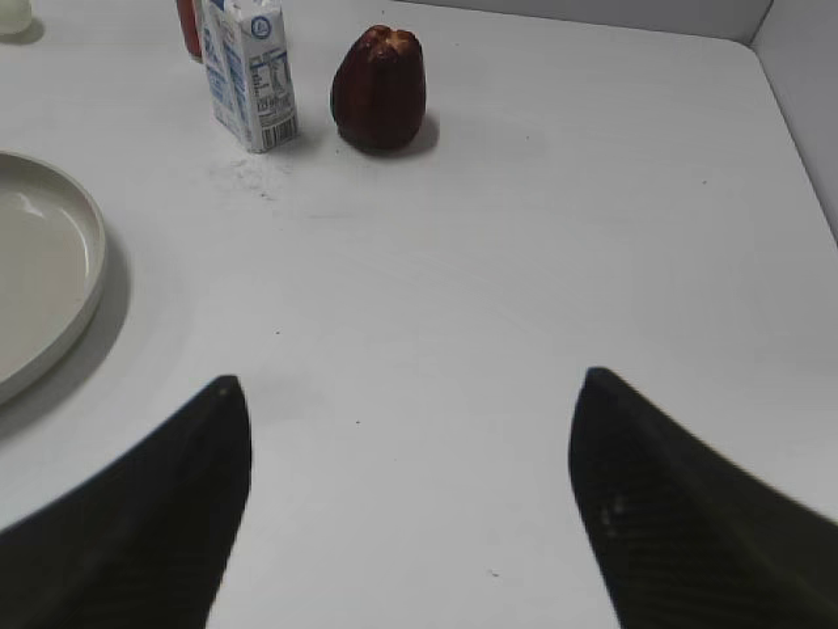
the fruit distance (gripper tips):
381 millimeters
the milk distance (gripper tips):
391 millimeters
